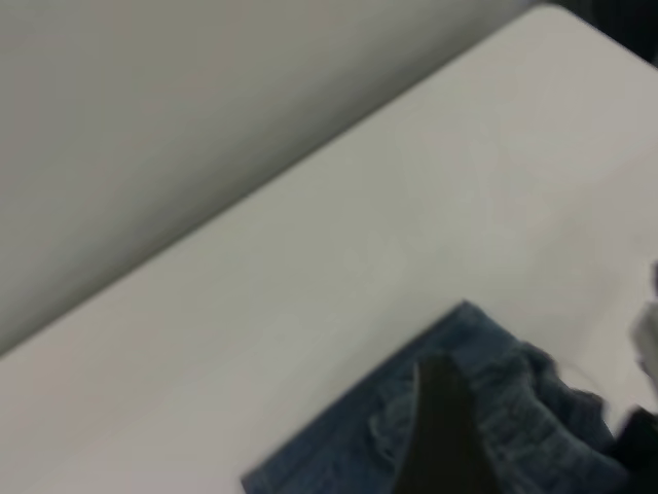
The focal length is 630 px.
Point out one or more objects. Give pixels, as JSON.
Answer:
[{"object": "gathered waistband", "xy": [523, 412]}]

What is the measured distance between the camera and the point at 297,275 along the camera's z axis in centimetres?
50.6

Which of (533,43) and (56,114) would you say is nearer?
(56,114)

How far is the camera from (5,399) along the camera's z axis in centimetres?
48.1

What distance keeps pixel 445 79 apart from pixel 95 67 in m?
0.330

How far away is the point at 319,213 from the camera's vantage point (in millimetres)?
539

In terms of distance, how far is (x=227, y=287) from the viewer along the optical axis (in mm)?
510

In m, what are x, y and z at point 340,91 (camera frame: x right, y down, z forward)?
(0.005, -0.153, 0.593)

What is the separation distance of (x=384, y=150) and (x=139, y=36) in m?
0.234

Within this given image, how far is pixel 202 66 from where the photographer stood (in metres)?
0.470

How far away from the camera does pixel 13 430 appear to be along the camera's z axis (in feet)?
1.531

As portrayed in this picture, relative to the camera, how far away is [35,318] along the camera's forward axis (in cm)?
54.0

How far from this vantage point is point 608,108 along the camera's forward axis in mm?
557

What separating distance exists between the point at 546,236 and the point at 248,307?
0.787 ft

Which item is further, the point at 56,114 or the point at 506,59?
the point at 506,59

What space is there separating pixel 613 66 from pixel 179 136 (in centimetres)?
39.7

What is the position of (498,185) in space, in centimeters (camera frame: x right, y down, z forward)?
(13.6, -5.7, 52.8)
